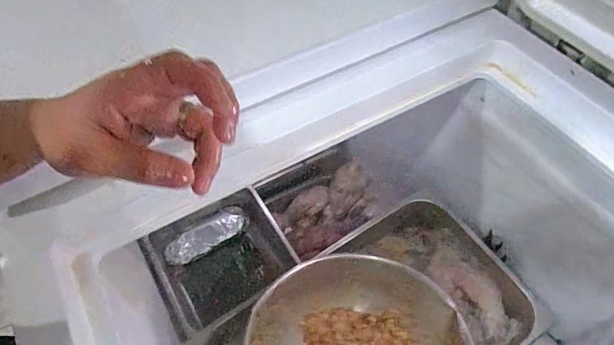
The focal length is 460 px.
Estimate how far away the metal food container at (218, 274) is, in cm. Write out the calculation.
Edges: (161, 295), (276, 225)
Actual size ≈ 30.1 cm
Apparent size = √((276 − 161)² + (295 − 225)²) = 135 px
Distance from the camera = focal length × actual size / apparent size = 460 × 30.1 / 135 = 102.6 cm
